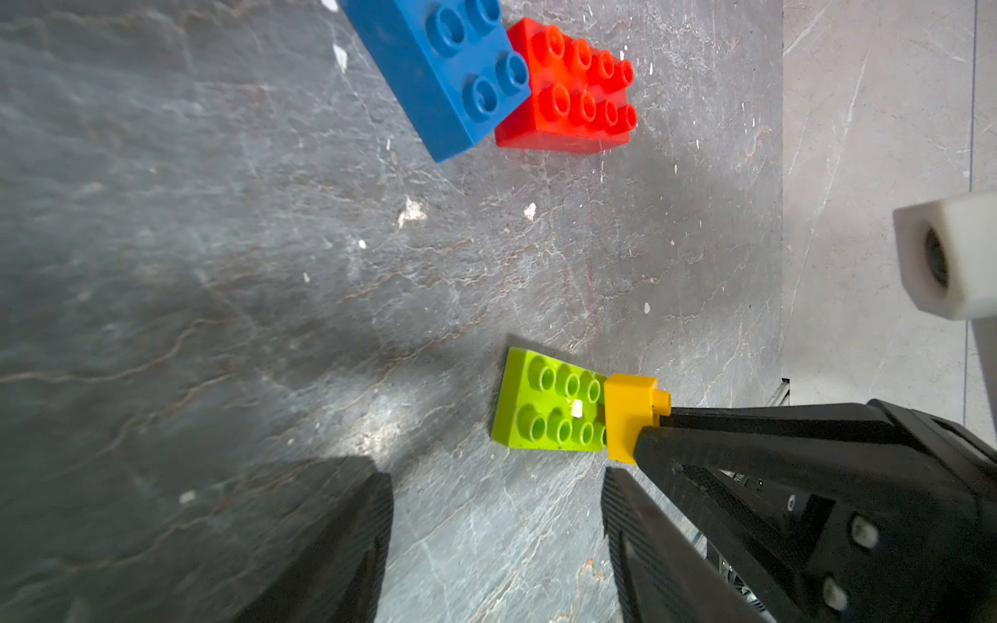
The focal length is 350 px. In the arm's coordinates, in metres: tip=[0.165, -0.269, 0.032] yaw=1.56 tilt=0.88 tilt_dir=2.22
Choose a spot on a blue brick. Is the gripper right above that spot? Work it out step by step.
Blue brick: pixel (447, 71)
Going straight down, the gripper lands at: (448, 468)
Offset right in the picture ≈ -0.015 m
Offset up in the picture ≈ 0.104 m
Picture right, in the arm's axes = (cos(yaw), sin(yaw)) = (cos(1.56), sin(1.56)) = (0.011, 1.000)
Picture up, in the arm's axes = (-sin(yaw), cos(yaw)) = (-1.000, 0.011)
Move = offset right · picture right + offset up · picture up = -0.015 · (0.011, 1.000) + 0.104 · (-1.000, 0.011) = (-0.104, -0.014) m
Target = tip + move = (0.165, -0.269) + (-0.104, -0.014) = (0.061, -0.283) m
Length of the move = √((-0.104)² + (-0.014)²) = 0.105 m
Lined up (within 0.02 m)? 0.105 ≥ 0.02, so no
